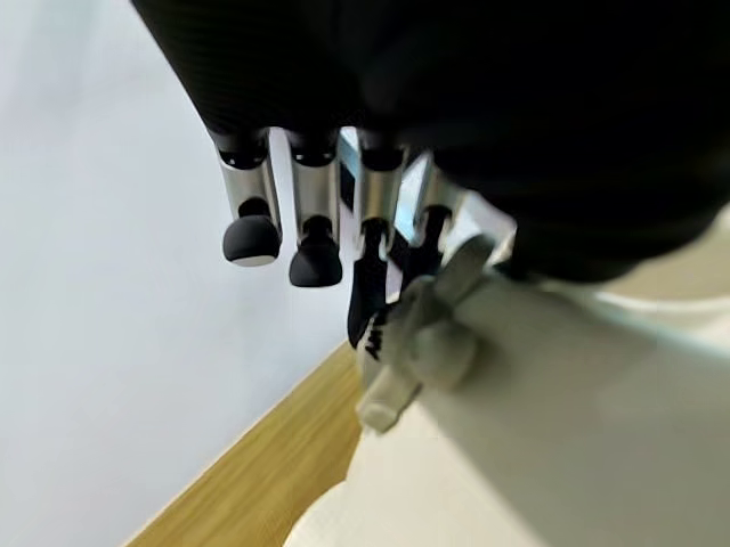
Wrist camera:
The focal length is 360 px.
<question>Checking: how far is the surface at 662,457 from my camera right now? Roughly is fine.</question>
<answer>~0.04 metres</answer>
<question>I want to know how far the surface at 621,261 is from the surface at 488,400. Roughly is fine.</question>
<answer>~0.04 metres</answer>
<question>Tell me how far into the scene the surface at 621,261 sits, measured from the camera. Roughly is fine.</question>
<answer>~0.07 metres</answer>
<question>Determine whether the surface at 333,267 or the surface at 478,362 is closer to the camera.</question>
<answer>The surface at 478,362</answer>
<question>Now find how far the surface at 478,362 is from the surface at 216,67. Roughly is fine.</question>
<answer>~0.07 metres</answer>
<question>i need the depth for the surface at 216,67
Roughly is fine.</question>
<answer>~0.06 metres</answer>
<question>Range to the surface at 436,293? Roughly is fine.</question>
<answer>~0.06 metres</answer>
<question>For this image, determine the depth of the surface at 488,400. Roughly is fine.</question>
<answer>~0.05 metres</answer>
